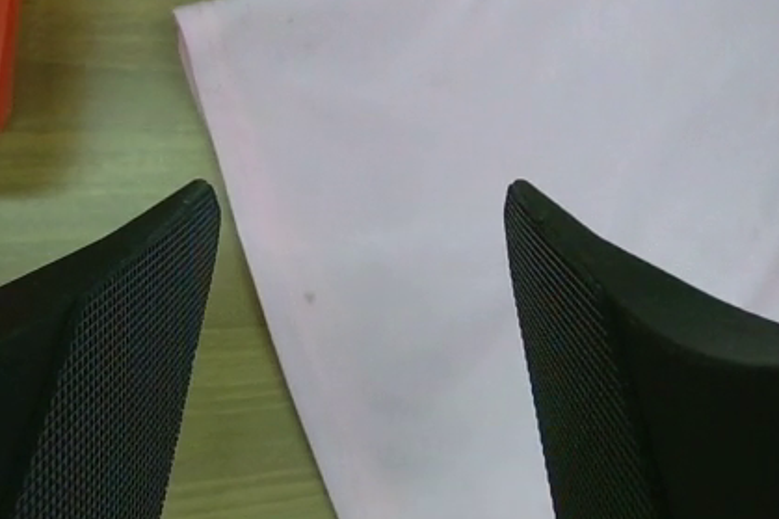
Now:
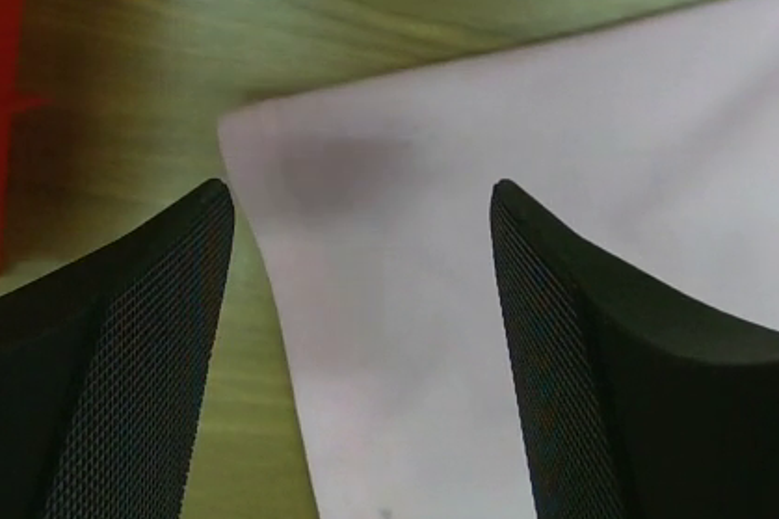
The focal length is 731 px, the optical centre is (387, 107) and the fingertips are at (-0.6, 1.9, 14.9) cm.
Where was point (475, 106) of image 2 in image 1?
out of view
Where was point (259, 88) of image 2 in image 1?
out of view
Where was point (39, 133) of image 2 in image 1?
[36, 26]
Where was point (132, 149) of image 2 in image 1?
[102, 33]
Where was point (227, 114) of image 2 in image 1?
[180, 8]
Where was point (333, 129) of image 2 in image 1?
[246, 16]
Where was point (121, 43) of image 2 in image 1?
out of view
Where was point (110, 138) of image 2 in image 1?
[86, 27]
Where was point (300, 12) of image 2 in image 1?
out of view
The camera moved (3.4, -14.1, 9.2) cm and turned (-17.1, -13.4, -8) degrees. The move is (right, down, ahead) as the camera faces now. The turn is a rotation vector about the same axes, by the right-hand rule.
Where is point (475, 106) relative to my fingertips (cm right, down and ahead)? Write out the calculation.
Same point in image 1: out of view, so can't triangulate
Depth by eye ≈ 19.8 cm
Right of the camera = (x - centre x) · depth / focal length = (475 - 387) · 19.8 / 731 = 2.4 cm
Down from the camera = (y - centre y) · depth / focal length = (106 - 107) · 19.8 / 731 = 0.0 cm
From the fingertips = (right, down, depth) - fingertips = (2.4, 0.0, 19.8) - (-0.6, 1.9, 14.9) = (3.0, -1.9, 4.9) cm
Between the fingers? no
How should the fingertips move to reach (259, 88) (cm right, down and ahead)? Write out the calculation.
Same point in image 1: out of view, so can't triangulate
Depth by eye ≈ 19.7 cm
Right of the camera = (x - centre x) · depth / focal length = (259 - 387) · 19.7 / 731 = -3.4 cm
Down from the camera = (y - centre y) · depth / focal length = (88 - 107) · 19.7 / 731 = -0.5 cm
From the fingertips = (right, down, depth) - fingertips = (-3.4, -0.5, 19.7) - (-0.6, 1.9, 14.9) = (-2.8, -2.4, 4.8) cm
Between the fingers? no
